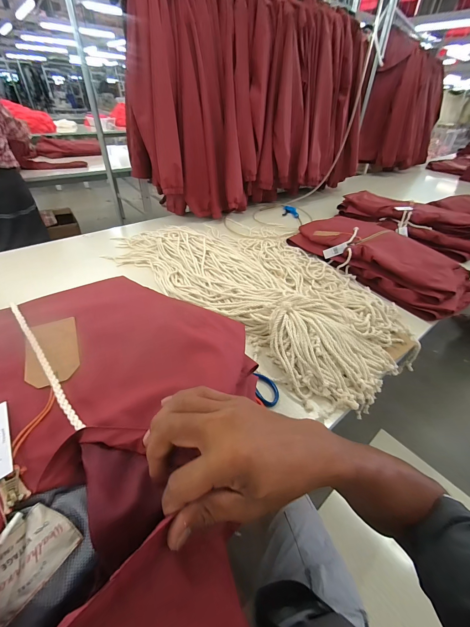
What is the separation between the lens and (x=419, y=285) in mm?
806

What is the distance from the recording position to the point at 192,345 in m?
0.345

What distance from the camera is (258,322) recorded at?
67.2 centimetres

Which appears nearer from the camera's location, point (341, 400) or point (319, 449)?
point (319, 449)

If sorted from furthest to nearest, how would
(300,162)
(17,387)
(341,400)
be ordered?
1. (300,162)
2. (341,400)
3. (17,387)

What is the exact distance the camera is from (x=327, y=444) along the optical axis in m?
0.221

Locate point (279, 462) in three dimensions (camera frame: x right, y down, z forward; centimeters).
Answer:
(3.2, 10.7, 19.0)

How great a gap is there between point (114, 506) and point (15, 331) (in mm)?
267

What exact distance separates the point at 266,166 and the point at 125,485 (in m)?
1.376

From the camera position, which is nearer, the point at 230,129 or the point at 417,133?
the point at 230,129

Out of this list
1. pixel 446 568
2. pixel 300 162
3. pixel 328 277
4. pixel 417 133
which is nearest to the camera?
pixel 446 568

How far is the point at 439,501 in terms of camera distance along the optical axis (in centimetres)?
26.9

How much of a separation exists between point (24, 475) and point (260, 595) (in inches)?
17.89

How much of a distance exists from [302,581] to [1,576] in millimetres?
485

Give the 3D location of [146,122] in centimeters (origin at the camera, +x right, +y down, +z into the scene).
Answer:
(-34.0, -73.6, 101.6)

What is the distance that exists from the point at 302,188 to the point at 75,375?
1.803 m

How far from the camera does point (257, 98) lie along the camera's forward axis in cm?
112.7

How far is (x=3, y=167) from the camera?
4.925ft

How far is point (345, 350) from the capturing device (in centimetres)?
60.0

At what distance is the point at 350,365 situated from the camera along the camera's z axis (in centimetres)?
57.7

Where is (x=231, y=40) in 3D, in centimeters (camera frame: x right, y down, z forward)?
(-1.2, -105.4, 101.7)

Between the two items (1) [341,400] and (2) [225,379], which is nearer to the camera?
(2) [225,379]

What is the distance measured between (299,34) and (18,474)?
1719 mm
